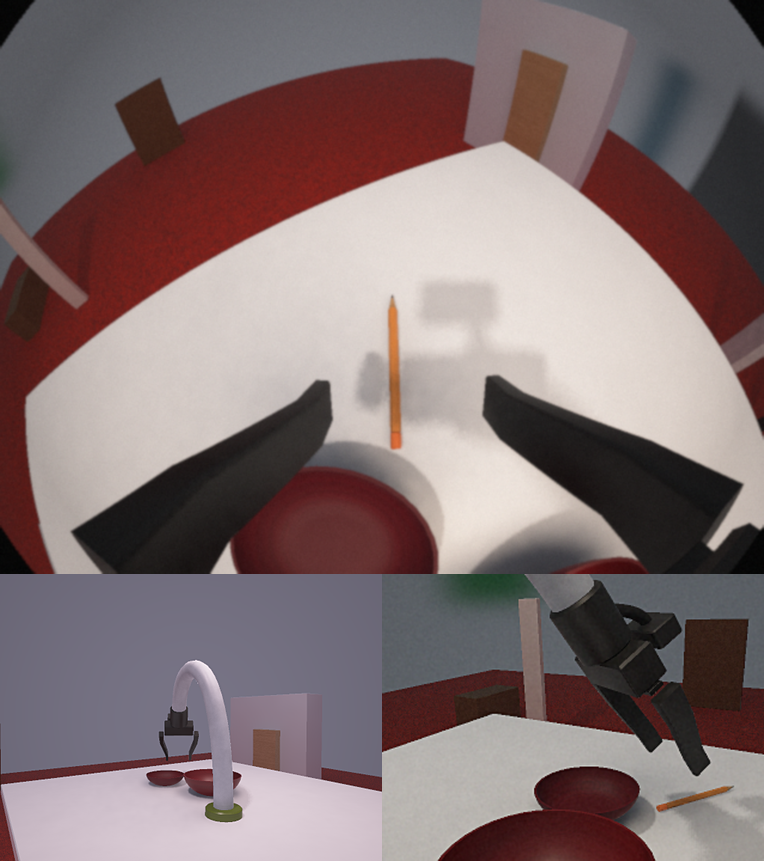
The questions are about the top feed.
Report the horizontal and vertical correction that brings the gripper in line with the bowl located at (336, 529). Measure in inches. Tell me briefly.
Move 1.8 inches left and 4.3 inches down to align with the bowl located at (336, 529).
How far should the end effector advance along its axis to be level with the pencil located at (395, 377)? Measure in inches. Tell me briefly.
Approximately 2.8 inches.
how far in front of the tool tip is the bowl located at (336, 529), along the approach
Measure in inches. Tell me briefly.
Around 0.3 inches forward.
